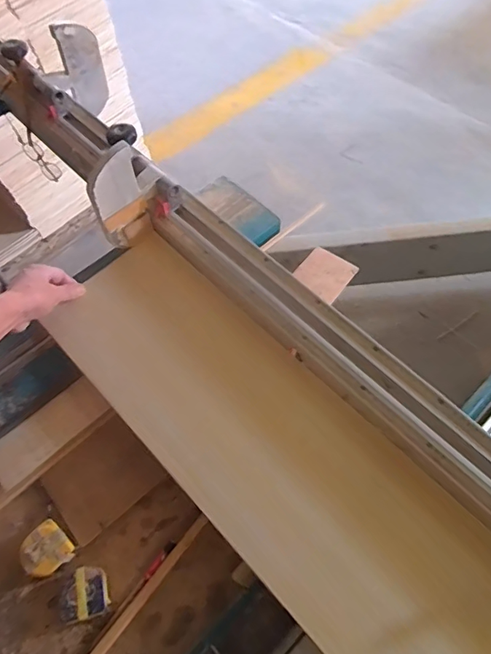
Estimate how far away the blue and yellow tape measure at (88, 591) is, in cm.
54.9
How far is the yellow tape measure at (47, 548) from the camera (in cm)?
56.9
